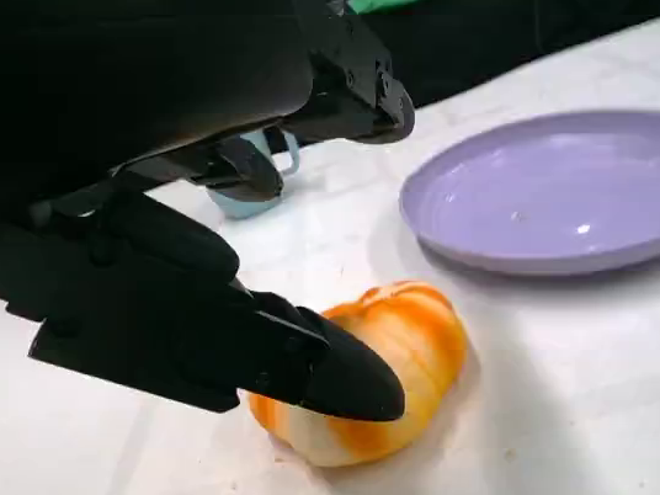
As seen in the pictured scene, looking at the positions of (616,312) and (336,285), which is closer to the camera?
(616,312)

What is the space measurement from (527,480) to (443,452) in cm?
3.3

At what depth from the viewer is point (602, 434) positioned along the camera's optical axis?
18.9cm

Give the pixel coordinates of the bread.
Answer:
(394, 344)

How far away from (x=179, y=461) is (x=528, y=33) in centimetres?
85.6

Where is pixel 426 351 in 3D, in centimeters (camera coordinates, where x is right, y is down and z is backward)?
(3.9, 4.2, -19.6)

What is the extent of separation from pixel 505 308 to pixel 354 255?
12.2cm

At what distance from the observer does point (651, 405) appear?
0.628 ft

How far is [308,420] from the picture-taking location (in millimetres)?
192

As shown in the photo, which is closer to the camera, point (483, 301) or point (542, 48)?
point (483, 301)

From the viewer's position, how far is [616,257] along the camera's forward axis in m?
0.232

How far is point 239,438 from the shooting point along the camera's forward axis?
0.243m

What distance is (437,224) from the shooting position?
0.344 meters

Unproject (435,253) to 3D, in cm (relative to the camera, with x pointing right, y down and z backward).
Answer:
(6.9, 0.4, -32.3)

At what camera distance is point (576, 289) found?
25.5 cm

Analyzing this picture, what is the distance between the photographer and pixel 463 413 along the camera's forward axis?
8.50 inches

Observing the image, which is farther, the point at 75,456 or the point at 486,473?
the point at 75,456

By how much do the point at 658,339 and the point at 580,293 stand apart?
0.043 metres

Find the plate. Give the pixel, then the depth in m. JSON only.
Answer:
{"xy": [560, 200], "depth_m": 0.323}
